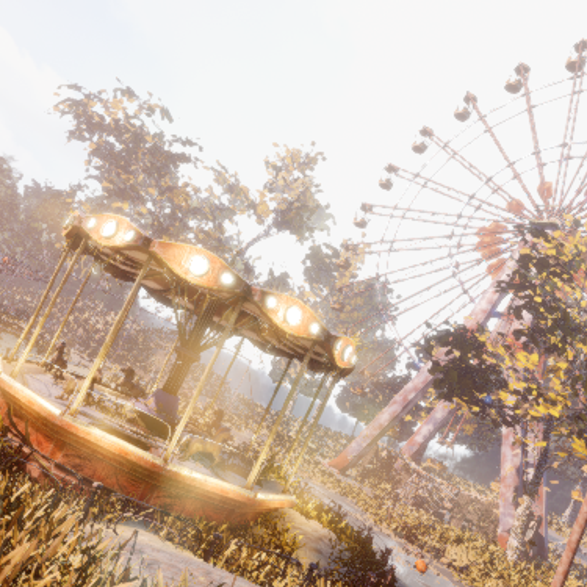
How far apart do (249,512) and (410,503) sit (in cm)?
3513

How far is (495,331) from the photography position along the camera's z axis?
159 feet

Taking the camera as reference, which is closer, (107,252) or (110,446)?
(110,446)

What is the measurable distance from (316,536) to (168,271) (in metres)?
6.93

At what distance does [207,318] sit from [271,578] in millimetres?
6520

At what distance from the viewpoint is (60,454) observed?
8.67 meters

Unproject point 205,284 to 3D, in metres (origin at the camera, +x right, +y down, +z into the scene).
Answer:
(-1.63, -0.12, 9.11)

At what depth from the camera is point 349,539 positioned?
498 inches

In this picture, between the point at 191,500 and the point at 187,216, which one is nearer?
the point at 191,500

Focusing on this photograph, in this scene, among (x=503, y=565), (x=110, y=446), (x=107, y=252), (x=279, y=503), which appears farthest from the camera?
(x=503, y=565)

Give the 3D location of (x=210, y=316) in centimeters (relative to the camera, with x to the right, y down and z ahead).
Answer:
(-218, 67, 1279)

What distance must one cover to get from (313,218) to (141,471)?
221 feet

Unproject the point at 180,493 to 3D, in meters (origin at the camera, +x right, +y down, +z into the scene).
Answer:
(-2.15, 3.83, 9.04)

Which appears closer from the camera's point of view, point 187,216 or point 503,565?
point 503,565

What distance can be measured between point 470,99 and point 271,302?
59.4 metres

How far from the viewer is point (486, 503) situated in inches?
1499

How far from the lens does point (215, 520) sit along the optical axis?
944 centimetres

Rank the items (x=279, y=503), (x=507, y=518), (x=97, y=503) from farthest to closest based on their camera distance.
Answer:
(x=507, y=518) → (x=279, y=503) → (x=97, y=503)

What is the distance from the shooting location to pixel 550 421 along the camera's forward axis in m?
27.7

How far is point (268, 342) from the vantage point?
1451 centimetres

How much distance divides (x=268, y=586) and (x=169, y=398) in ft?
18.3

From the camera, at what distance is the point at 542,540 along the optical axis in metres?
39.5

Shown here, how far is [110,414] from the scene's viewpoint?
1135 cm
